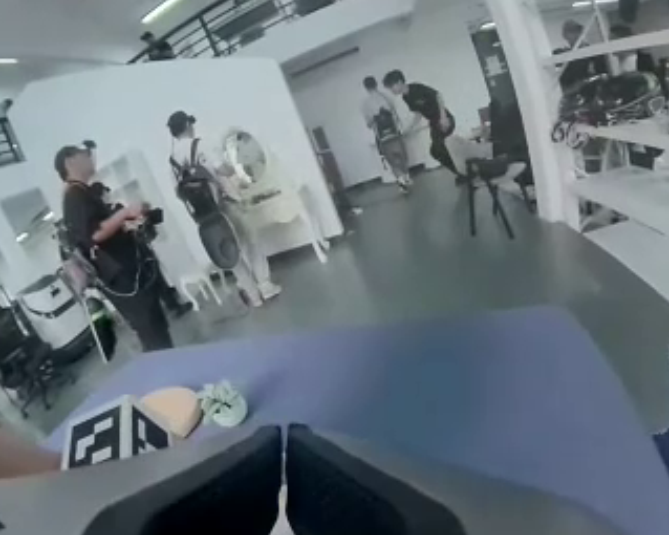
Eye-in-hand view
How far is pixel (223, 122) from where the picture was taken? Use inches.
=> Pixel (223, 122) has a depth from the camera of 118.2 inches.
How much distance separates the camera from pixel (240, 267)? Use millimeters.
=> The distance from the camera to pixel (240, 267) is 2688 millimeters.
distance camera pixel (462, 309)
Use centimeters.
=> Relative to the camera, pixel (462, 309) sits at a depth of 183.1 centimeters.
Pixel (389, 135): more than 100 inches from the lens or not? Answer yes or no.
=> Yes
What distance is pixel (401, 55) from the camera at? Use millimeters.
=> In this image, the depth of pixel (401, 55) is roughly 4518 millimeters.
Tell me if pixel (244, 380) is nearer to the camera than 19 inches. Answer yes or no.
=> No
